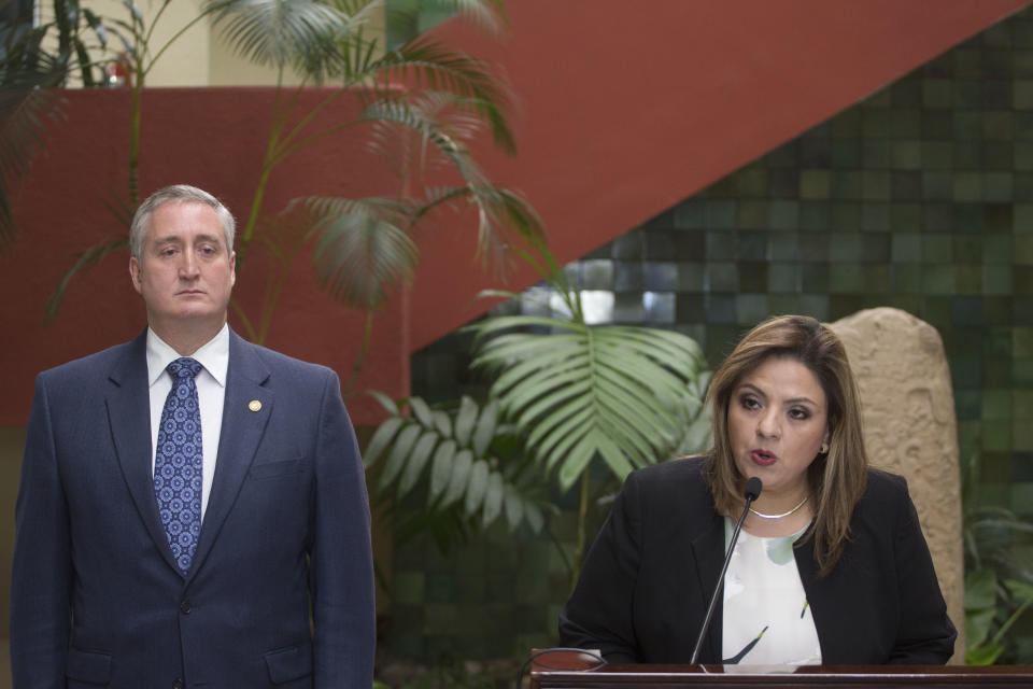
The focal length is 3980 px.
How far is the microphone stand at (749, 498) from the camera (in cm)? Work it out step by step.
Edges: (756, 476), (698, 662)
Actual span ≈ 30.6 cm
Span in the image = sqrt((756 - 698)^2 + (662 - 476)^2) = 195 px
Distance = focal length * actual span / span in the image = 3980 * 30.6 / 195 = 624.6 cm
